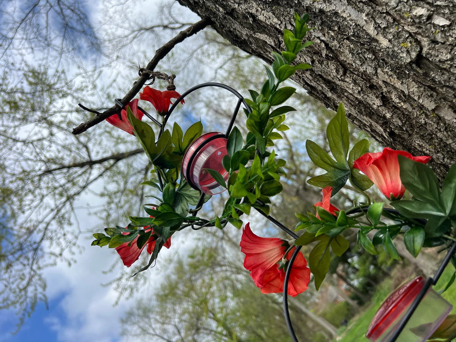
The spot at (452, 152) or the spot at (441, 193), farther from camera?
The spot at (452, 152)
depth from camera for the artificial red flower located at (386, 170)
Around 39.8 centimetres
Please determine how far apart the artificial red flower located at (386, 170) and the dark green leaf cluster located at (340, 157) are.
Around 5.9 centimetres
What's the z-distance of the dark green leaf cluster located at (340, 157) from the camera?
Around 44.7 centimetres
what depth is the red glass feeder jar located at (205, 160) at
Around 46.4 centimetres
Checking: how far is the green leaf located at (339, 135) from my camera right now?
Around 43.6 centimetres
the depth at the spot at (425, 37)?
Around 44.8 centimetres
